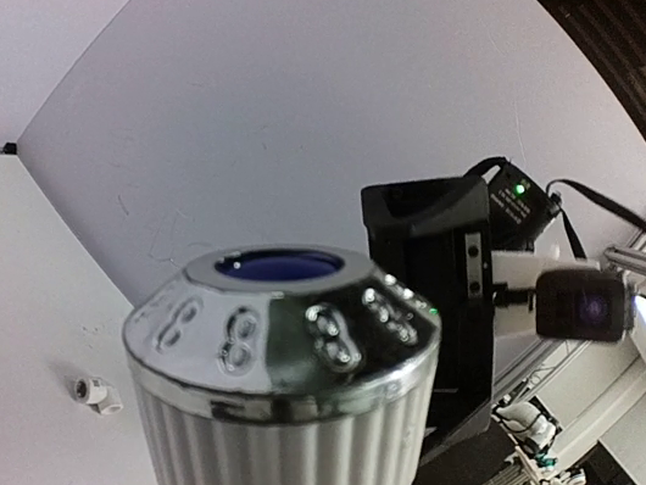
Measured from the camera, the closer of point (x=599, y=318) and point (x=624, y=442) is point (x=599, y=318).
The estimated depth of point (x=471, y=310) from the camera is 21.2 centimetres.
The depth of point (x=499, y=429) is 133.1 centimetres.
The camera is separated from point (x=168, y=70) by 68.9 centimetres.
Between point (x=555, y=458) and point (x=540, y=265), the one closer to the camera is point (x=540, y=265).
Straight-line distance, point (x=540, y=265) to point (x=555, y=458): 338.1 centimetres.
